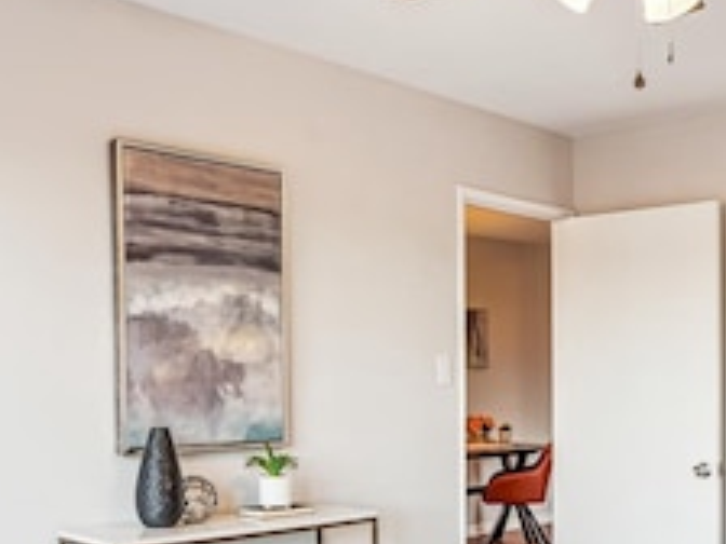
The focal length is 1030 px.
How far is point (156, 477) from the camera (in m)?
2.971
